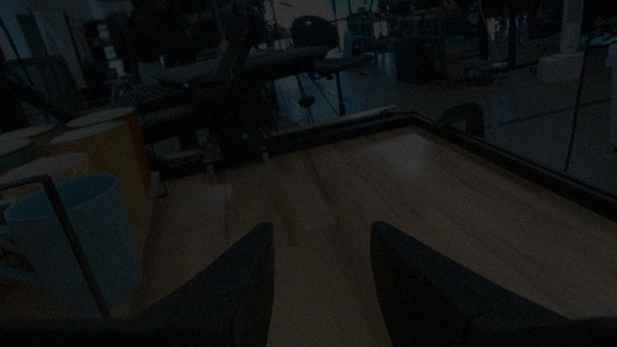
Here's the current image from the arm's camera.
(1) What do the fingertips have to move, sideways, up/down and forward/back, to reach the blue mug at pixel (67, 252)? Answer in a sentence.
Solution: I can touch the blue mug at pixel (67, 252) with my fingertips by moving 177 millimeters left, 101 millimeters down and 147 millimeters forward.
